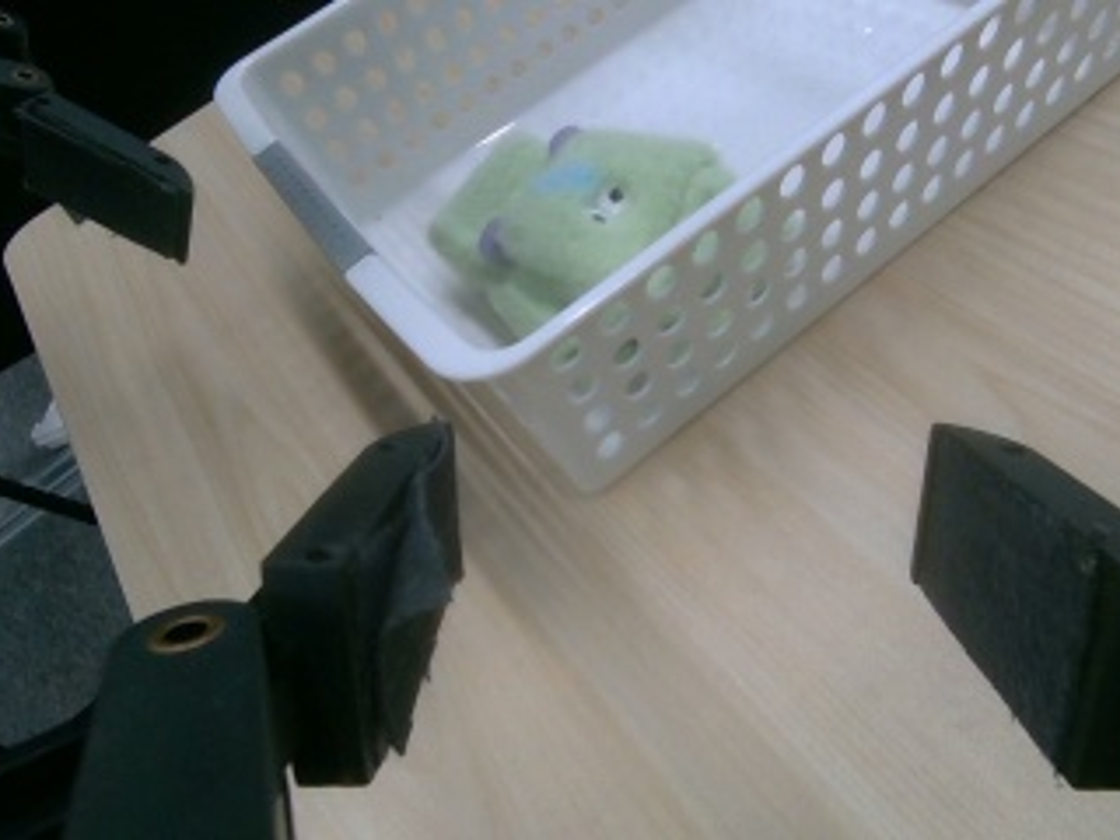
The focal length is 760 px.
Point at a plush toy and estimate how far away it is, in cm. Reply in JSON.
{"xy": [565, 201], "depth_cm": 24.3}
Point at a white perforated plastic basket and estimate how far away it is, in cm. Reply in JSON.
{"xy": [869, 103], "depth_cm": 19.2}
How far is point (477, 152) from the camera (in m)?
0.357
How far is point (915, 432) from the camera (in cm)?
22.6
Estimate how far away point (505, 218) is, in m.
0.254
